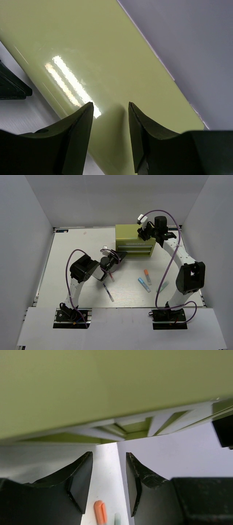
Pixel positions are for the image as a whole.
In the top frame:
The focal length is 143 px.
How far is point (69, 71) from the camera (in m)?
0.15
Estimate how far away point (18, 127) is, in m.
0.30
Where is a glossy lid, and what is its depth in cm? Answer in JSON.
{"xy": [109, 55], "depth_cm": 17.1}
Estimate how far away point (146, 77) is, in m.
0.18
